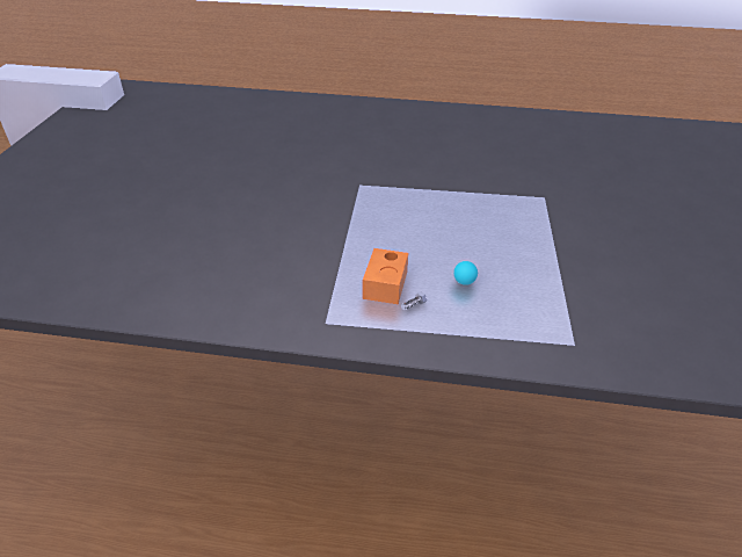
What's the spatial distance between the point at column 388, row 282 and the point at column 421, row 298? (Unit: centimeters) 6.4
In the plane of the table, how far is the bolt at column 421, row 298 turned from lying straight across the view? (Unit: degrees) 36
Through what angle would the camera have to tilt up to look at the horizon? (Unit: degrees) 40
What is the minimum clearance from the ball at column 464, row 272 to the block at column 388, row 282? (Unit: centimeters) 8.4
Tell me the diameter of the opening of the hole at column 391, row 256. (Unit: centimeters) 2.4
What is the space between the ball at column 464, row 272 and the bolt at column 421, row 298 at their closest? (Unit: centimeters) 7.1
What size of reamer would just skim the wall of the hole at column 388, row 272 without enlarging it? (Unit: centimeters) 3.2
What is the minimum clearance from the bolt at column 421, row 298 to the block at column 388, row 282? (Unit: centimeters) 1.1
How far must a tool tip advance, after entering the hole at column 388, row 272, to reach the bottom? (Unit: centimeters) 0.3
